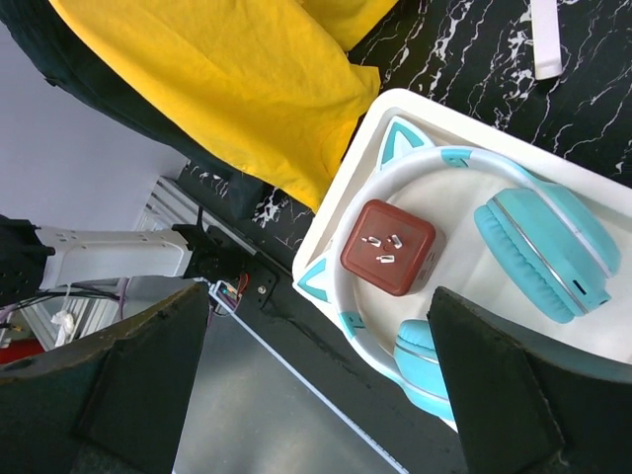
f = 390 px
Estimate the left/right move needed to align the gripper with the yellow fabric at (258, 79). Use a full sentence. The sideways correction needed to align the end effector with the yellow fabric at (258, 79) is 75 mm left.
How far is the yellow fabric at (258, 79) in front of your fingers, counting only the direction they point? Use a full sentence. To be level with the yellow fabric at (258, 79), the gripper must still advance 394 mm.
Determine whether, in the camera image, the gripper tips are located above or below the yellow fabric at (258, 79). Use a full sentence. In the camera image, the gripper tips are below the yellow fabric at (258, 79).
